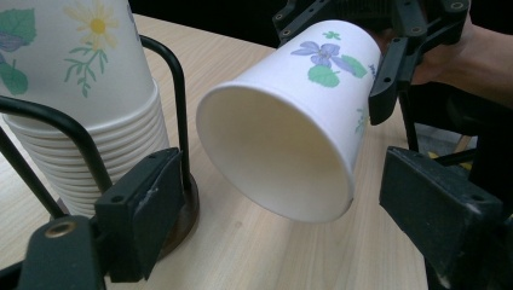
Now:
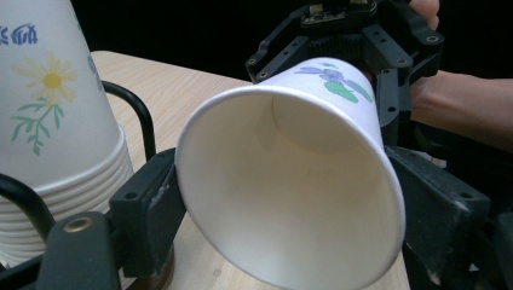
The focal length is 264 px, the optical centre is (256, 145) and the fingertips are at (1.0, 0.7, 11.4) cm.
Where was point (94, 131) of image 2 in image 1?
[133, 79]
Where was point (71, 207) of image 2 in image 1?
[115, 148]
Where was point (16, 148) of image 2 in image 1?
[68, 88]
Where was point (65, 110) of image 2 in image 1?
[109, 56]
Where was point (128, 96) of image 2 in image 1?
[162, 49]
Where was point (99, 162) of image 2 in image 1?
[137, 110]
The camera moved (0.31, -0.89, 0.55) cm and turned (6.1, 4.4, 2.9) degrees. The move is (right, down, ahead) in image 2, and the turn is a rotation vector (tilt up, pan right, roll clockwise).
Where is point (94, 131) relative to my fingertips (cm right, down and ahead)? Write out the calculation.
Same point in image 1: (133, 79)
Lens distortion: small
With the camera's turn undone = (133, 79) rotated by (-6.1, -4.4, -2.9) degrees = (108, 113)
Shift in y = 113 − 131 = -18 px
Pixels from centre = 113 − 145 = -32 px
Depth = (focal length × move down − pixels from centre × move ahead) ÷ shift = (264 × (-0.89) − (-32) × 0.55) ÷ (-18) = (-234.96 − (-17.6)) ÷ (-18) = -217.36 ÷ (-18) = 12.1 cm
Right of the camera = (x − centre x) × depth ÷ focal length = (94 − 256) × 12.1 ÷ 264 = -7.4 cm
Down from the camera = (y − centre y) × depth ÷ focal length = (131 − 145) × 12.1 ÷ 264 = -0.6 cm
From the fingertips = (right, down, depth) − fingertips = (-7.4, -0.6, 12.1) − (1.0, 0.7, 11.4) = (-8.4, -1.3, 0.7) cm
Between the fingers? no
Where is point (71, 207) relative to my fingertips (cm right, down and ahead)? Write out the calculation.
Same point in image 1: (115, 148)
Lens distortion: small
With the camera's turn undone = (115, 148) rotated by (-6.1, -4.4, -2.9) degrees = (87, 185)
Shift in y = 185 − 207 = -22 px
Pixels from centre = 185 − 145 = 40 px
Depth = (focal length × move down − pixels from centre × move ahead) ÷ shift = (264 × (-0.89) − 40 × 0.55) ÷ (-22) = (-234.96 − 22) ÷ (-22) = -256.96 ÷ (-22) = 11.7 cm
Right of the camera = (x − centre x) × depth ÷ focal length = (71 − 256) × 11.7 ÷ 264 = -8.2 cm
Down from the camera = (y − centre y) × depth ÷ focal length = (207 − 145) × 11.7 ÷ 264 = 2.7 cm
From the fingertips = (right, down, depth) − fingertips = (-8.2, 2.7, 11.7) − (1.0, 0.7, 11.4) = (-9.2, 2.0, 0.3) cm
Between the fingers? no
